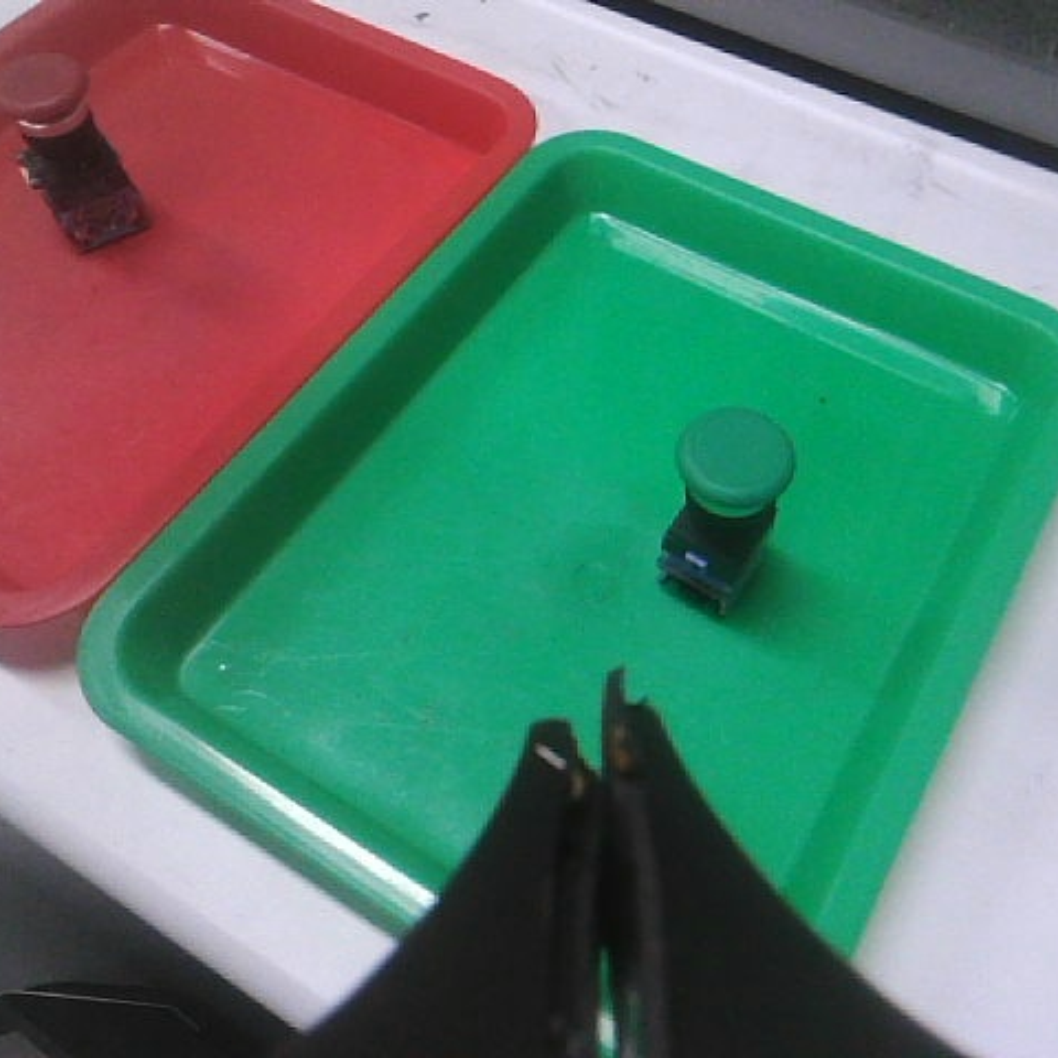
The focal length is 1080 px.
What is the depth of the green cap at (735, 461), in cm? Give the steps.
Real size: about 3.7 cm
Edges: (694, 420), (774, 499)
Apparent size = sqrt((774 - 694)^2 + (499 - 420)^2) = 112 px
Depth = focal length * real size / apparent size = 1080 * 3.7 / 112 = 35.7 cm
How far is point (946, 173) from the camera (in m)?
0.53
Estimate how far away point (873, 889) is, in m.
0.32
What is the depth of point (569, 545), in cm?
40.9
